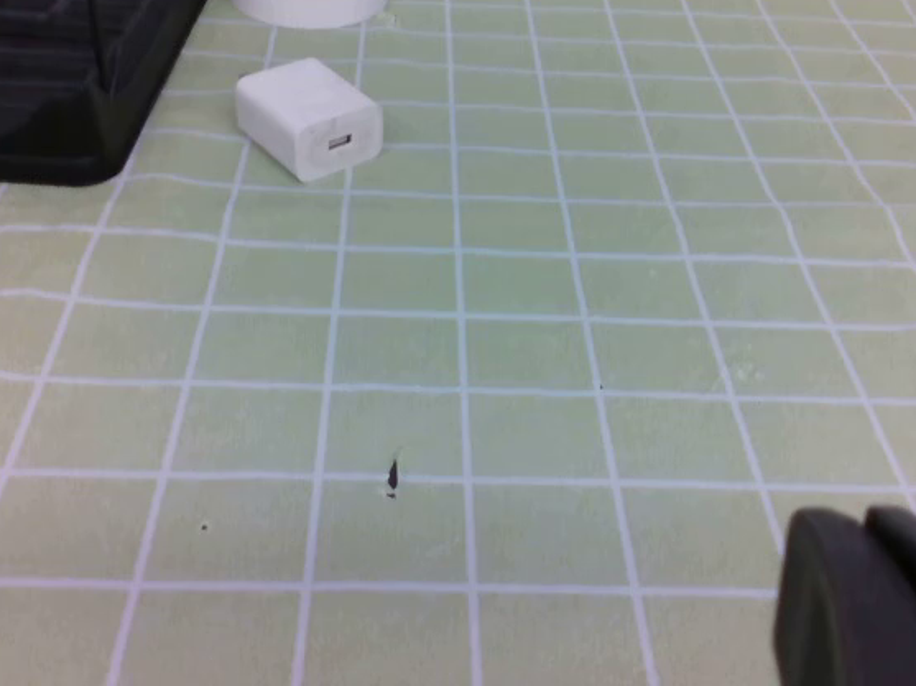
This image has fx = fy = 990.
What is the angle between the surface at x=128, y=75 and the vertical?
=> approximately 13 deg
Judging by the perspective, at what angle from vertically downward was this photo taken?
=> approximately 48 deg
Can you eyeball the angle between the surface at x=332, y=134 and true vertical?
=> approximately 4 deg
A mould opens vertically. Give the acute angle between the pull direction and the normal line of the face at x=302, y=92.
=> approximately 2 deg
